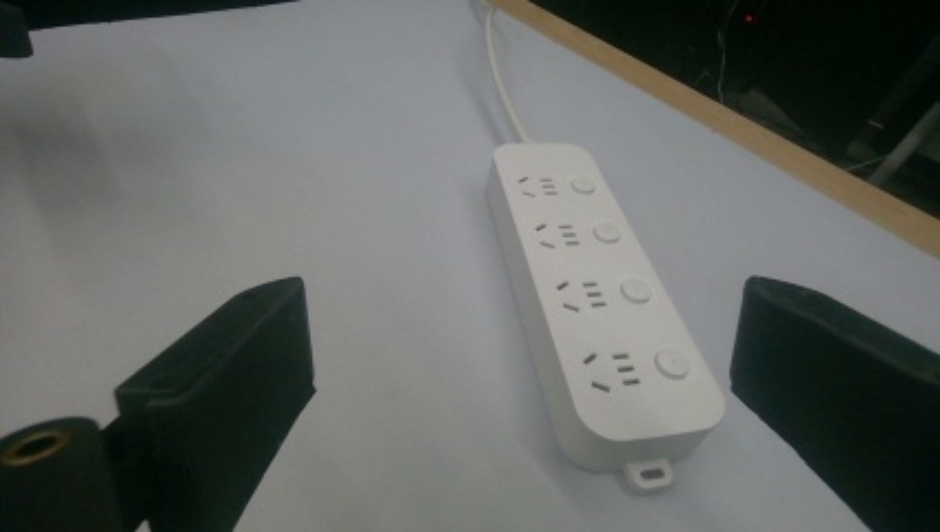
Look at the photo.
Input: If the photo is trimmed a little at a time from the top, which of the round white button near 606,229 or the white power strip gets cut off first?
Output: The round white button.
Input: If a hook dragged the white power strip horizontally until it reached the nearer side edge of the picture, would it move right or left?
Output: Right.
